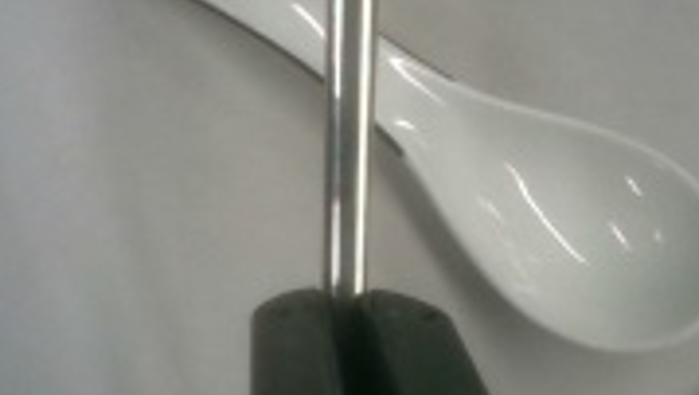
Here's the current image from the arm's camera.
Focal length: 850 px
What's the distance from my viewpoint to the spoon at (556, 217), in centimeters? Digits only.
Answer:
17.4
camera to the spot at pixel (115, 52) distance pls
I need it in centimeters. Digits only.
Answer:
17.2
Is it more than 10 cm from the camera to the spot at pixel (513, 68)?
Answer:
Yes
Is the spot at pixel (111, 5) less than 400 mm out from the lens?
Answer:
Yes
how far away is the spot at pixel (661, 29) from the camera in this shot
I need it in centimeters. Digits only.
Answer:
19.8
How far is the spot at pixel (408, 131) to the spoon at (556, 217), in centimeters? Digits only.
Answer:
3.4
